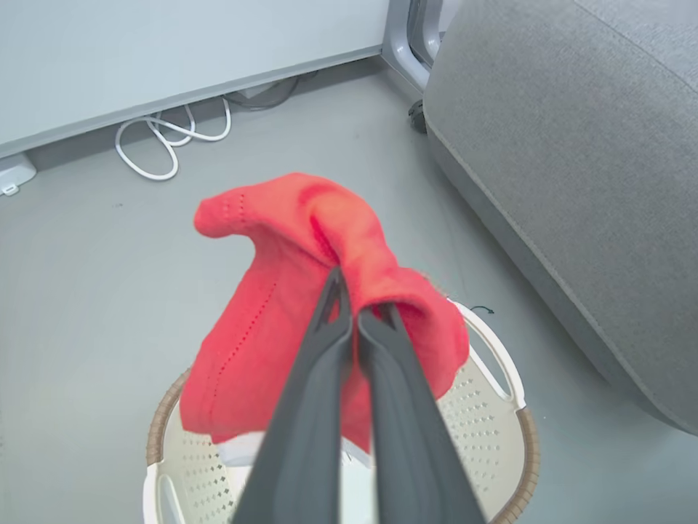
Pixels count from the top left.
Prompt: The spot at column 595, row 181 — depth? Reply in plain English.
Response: It's 12.6 in away.

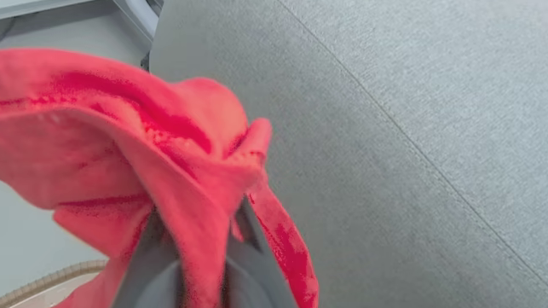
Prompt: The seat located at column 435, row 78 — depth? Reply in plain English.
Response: It's 15.2 in away.

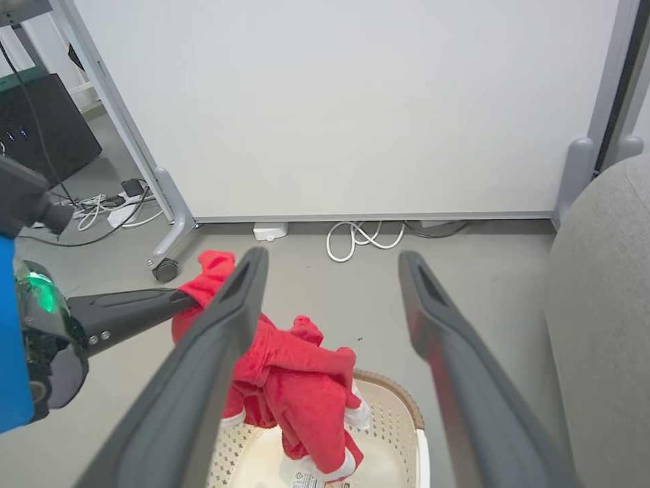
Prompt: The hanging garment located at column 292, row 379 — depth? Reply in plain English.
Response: It's 10.1 in away.

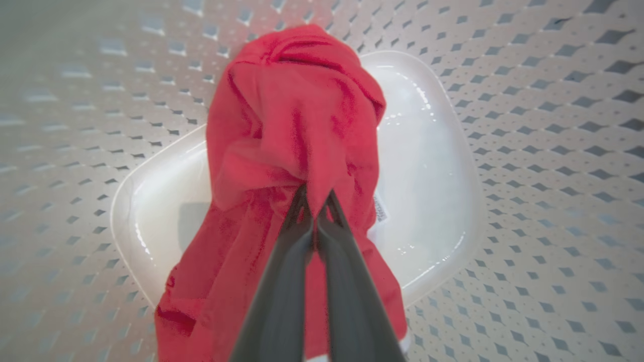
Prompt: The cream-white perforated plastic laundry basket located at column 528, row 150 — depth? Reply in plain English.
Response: It's 5.5 in away.

